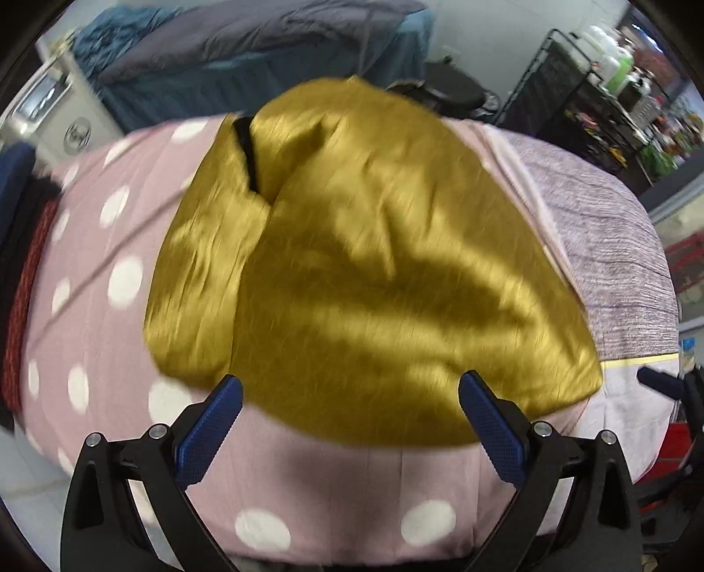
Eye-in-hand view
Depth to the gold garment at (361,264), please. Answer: 18.5 cm
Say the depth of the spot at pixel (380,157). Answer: 17.9 cm
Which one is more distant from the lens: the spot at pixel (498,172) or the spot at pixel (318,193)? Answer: The spot at pixel (498,172)
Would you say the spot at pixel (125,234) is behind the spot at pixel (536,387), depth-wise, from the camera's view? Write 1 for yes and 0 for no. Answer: 1
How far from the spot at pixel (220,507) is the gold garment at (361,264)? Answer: 33.7 cm
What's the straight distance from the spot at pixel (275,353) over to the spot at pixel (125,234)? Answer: 33.5 cm
